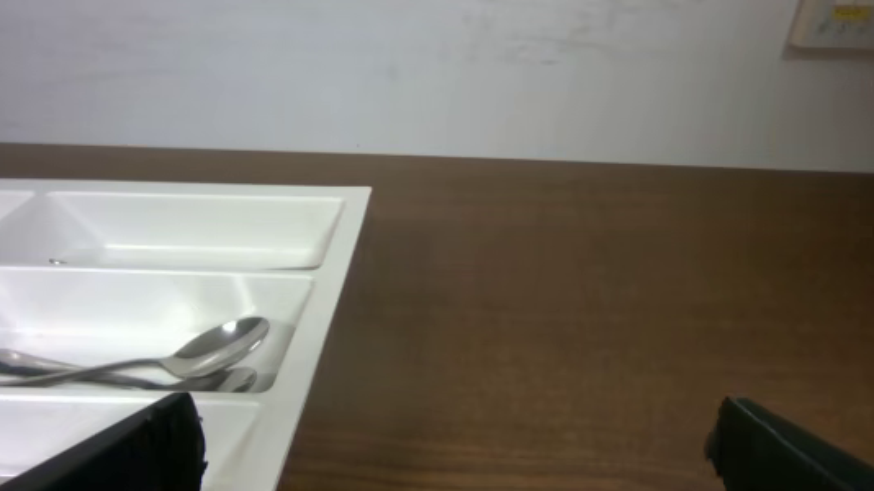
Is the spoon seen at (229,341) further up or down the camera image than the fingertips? up
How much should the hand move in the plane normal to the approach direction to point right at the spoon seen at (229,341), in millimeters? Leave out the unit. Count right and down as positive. -145, 134
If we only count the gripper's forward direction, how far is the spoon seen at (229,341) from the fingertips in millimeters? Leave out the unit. 202
